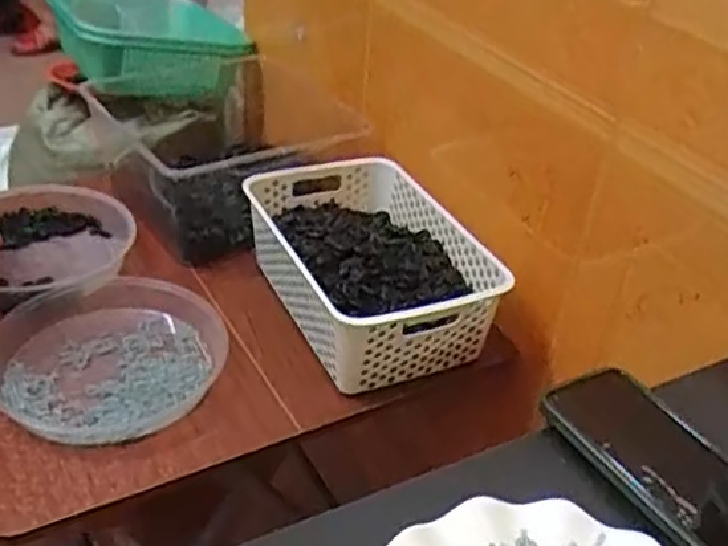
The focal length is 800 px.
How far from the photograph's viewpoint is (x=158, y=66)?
1.35 meters

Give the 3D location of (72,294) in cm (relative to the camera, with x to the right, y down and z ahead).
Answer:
(-33.0, 2.5, 91.1)

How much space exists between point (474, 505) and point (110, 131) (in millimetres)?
1092

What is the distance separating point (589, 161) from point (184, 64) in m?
0.84

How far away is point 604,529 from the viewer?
0.44 meters

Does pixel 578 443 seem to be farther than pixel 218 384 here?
No

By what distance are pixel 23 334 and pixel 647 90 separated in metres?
0.68

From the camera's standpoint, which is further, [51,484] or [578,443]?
[51,484]

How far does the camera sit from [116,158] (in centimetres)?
143.3

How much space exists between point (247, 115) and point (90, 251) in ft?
1.82

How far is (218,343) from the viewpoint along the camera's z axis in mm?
885

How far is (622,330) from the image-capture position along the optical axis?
2.528 ft

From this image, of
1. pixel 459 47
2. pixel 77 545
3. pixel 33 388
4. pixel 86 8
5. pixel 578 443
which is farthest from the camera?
pixel 86 8

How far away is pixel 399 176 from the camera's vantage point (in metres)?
1.05

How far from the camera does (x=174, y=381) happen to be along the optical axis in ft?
2.75

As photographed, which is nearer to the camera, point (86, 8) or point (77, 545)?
point (77, 545)

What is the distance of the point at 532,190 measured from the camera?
852 mm

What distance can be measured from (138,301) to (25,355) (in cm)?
13.4

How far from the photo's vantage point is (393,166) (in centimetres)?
105.1

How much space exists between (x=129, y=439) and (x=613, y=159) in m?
0.52

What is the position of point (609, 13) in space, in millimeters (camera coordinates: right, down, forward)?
(218, -230, 708)

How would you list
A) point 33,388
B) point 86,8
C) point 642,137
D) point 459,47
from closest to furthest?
point 642,137
point 33,388
point 459,47
point 86,8

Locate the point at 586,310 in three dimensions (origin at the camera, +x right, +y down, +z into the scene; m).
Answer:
(0.236, 0.040, 0.845)
